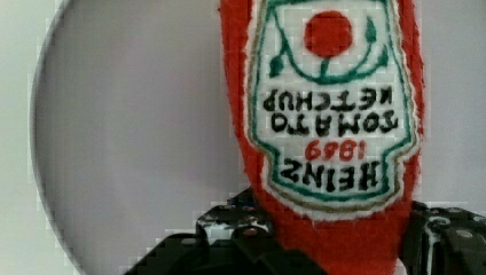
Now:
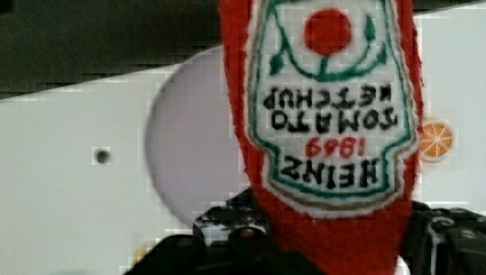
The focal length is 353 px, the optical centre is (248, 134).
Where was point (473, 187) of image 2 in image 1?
out of view
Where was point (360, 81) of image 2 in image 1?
moved
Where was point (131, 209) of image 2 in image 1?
out of view
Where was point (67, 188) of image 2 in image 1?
out of view
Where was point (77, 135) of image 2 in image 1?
out of view
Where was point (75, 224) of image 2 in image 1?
out of view
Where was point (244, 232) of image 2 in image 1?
on the gripper
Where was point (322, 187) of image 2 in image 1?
moved
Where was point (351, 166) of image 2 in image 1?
moved
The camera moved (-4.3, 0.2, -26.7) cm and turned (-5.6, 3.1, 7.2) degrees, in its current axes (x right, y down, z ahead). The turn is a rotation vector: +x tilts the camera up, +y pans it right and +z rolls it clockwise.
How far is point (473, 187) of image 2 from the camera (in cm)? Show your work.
Match in image 1: out of view, so can't triangulate
Estimated depth ≈ 40.3 cm
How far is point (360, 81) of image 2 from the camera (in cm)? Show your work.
Match in image 1: it moved, so can't triangulate
Estimated depth ≈ 12.2 cm
